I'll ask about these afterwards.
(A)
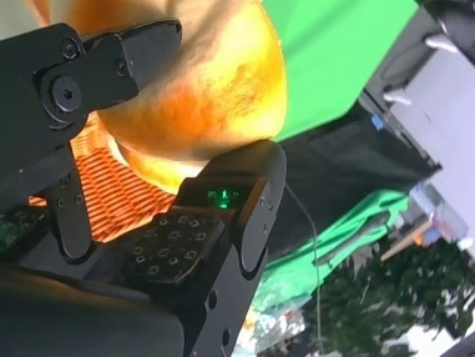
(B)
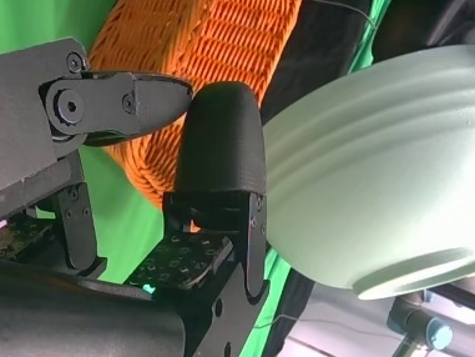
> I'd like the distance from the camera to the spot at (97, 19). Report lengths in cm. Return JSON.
{"answer_cm": 35}
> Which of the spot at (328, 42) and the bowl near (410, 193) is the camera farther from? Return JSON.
{"answer": "spot at (328, 42)"}
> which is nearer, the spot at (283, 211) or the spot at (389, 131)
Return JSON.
{"answer": "spot at (389, 131)"}
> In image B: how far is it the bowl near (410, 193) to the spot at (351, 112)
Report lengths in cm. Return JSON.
{"answer_cm": 5}
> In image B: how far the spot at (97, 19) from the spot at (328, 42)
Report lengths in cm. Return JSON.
{"answer_cm": 72}
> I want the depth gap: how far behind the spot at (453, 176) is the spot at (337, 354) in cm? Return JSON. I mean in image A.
{"answer_cm": 143}
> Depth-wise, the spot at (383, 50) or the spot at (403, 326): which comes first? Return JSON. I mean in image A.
{"answer": "spot at (383, 50)"}
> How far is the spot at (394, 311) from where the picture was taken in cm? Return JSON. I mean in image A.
{"answer_cm": 414}
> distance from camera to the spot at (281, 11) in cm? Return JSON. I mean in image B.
{"answer_cm": 51}
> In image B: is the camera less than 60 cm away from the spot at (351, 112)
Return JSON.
{"answer": true}
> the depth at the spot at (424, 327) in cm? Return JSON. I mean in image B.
{"answer_cm": 128}
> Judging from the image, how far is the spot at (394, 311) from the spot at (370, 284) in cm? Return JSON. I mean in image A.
{"answer_cm": 29}
